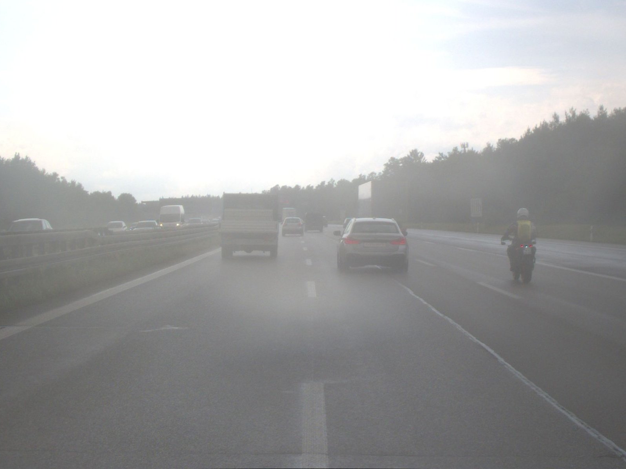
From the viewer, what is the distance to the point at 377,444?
9.15 metres

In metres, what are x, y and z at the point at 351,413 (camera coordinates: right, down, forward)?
(0.30, 1.40, 10.51)

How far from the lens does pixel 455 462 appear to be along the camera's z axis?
8.58 meters

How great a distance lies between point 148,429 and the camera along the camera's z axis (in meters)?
9.65

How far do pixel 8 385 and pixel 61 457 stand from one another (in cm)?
381

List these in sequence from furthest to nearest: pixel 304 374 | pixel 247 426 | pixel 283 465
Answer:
1. pixel 304 374
2. pixel 247 426
3. pixel 283 465

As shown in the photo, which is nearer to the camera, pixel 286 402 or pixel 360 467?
pixel 360 467

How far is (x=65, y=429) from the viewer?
9.85 m

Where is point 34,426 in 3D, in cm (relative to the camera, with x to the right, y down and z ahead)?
(-205, 140, 984)

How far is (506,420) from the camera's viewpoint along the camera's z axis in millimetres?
10131

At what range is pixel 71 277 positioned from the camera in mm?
26584

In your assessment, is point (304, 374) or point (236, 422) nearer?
point (236, 422)

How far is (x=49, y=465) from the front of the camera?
828cm

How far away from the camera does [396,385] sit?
1225cm

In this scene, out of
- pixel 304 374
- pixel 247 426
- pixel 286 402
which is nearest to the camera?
pixel 247 426

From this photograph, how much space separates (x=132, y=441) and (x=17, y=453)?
95 cm

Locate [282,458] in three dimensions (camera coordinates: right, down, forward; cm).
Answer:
(-19, 142, 854)

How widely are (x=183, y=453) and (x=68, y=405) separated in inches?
98.7

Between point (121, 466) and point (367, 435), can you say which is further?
point (367, 435)

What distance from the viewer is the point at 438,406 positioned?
36.6 feet

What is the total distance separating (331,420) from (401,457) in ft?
5.03

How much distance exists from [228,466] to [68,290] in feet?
57.0

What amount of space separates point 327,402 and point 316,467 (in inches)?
115
